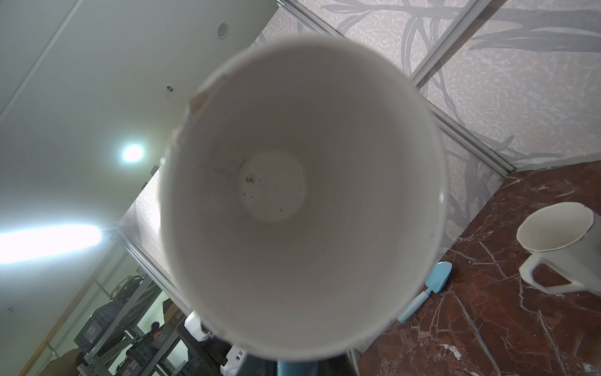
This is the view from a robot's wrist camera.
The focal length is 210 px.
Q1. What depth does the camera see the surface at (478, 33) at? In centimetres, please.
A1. 44.7 cm.

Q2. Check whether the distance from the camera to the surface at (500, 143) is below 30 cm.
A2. Nope.

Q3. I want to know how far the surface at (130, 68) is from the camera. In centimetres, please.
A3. 131.1 cm.

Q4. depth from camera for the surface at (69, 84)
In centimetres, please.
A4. 112.6 cm.

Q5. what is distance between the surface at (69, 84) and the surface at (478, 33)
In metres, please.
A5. 1.735 m.

